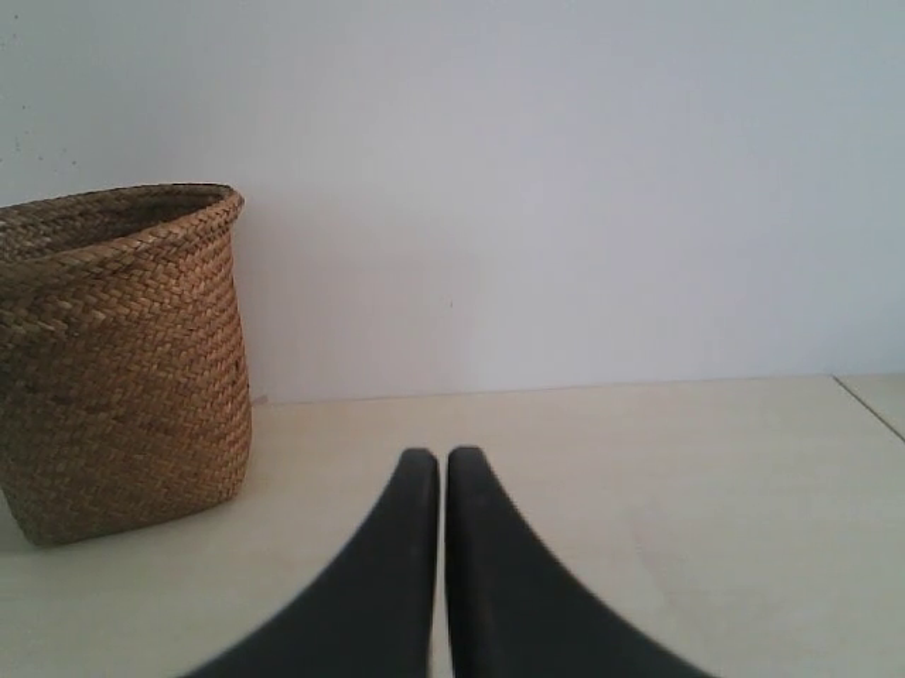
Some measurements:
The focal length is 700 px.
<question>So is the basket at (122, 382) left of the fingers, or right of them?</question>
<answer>left</answer>
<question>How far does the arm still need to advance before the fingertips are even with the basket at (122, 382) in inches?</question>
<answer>13.3</answer>
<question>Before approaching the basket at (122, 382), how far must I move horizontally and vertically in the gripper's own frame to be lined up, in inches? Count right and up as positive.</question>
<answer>(-8.7, -5.7)</answer>
